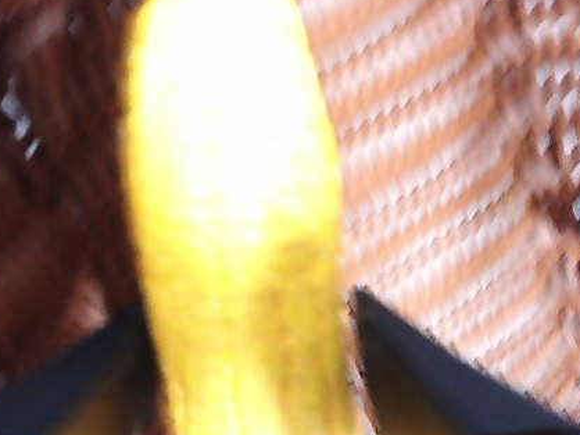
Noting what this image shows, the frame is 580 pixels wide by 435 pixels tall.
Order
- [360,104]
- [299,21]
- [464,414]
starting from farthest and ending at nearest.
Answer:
1. [360,104]
2. [299,21]
3. [464,414]

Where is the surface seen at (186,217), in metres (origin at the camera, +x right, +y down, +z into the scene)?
(-0.017, 0.000, 0.103)

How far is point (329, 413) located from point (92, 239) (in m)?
0.081

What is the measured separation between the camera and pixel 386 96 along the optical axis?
192mm

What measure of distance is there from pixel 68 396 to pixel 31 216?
0.220 ft

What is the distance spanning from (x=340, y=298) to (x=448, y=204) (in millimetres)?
106

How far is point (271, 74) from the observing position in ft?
0.339

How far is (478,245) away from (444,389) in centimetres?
12.7

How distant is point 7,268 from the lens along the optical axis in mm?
132

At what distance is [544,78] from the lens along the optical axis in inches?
8.02

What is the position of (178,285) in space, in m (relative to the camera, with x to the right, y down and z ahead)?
(-0.019, 0.011, 0.105)

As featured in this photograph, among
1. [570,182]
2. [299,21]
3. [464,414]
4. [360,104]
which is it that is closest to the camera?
[464,414]

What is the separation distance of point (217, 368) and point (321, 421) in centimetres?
2.0

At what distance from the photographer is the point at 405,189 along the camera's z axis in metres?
0.201

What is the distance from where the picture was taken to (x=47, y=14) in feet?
0.476

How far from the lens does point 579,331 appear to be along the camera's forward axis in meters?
0.236

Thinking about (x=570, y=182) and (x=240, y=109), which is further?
(x=570, y=182)

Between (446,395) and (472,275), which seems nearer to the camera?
(446,395)

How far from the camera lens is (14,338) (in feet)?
0.362

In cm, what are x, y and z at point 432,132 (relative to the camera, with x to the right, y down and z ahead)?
(4.5, -2.7, 20.0)

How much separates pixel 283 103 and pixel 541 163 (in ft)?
0.449

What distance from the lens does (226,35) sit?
101 mm

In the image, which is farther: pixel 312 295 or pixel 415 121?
pixel 415 121
